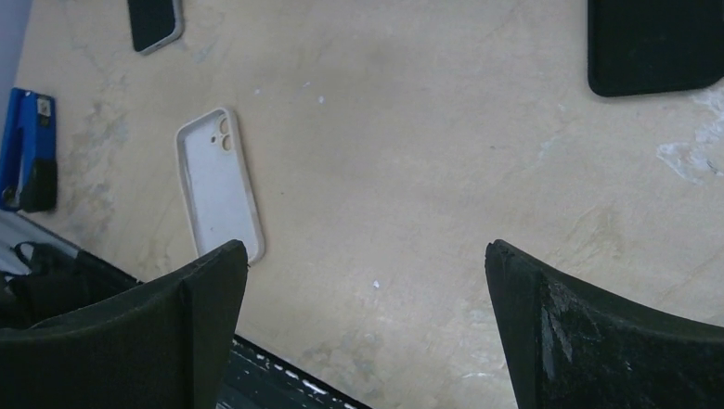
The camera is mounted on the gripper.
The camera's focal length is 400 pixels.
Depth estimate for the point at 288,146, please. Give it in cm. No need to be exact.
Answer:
~36 centimeters
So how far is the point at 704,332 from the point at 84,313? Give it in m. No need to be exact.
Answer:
~0.12 meters
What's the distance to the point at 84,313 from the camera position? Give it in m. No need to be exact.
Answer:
~0.08 meters
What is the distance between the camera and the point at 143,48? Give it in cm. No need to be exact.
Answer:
~44 centimeters
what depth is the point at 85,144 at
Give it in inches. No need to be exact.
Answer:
~19 inches
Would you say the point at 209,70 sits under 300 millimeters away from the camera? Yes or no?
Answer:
no
